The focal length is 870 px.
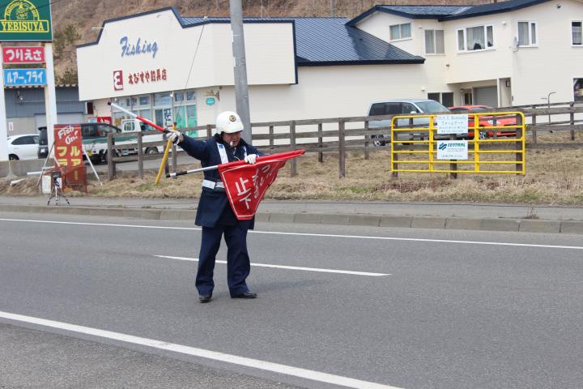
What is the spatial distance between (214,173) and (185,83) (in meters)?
30.4

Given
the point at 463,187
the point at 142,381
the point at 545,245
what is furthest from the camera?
the point at 463,187

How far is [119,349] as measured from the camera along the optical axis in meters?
7.07

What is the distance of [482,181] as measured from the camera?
1797 centimetres

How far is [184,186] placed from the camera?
22281mm

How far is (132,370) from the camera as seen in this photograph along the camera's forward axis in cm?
644

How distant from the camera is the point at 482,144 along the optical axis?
22.4m

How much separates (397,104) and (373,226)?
17.7 m

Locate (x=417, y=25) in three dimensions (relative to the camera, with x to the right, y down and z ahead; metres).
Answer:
(6.24, -8.36, 43.12)

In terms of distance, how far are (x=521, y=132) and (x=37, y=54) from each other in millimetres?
18069

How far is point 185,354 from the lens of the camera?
6793 mm

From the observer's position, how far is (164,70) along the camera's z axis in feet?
129

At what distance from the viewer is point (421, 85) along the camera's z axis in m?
42.8

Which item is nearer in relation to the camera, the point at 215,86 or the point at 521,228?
the point at 521,228

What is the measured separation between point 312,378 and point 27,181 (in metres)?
22.3

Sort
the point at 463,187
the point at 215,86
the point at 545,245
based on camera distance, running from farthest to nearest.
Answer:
the point at 215,86, the point at 463,187, the point at 545,245

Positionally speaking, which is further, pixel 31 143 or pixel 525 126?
pixel 31 143

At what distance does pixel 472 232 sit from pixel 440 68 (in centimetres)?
3144

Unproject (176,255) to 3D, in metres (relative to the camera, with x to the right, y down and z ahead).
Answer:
(-1.63, 0.87, 12.38)

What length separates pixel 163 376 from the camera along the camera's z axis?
625cm

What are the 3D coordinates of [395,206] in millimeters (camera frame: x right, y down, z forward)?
(1968, 222, 16469)

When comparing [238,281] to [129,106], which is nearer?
[238,281]

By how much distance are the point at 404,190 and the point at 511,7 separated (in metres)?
25.5
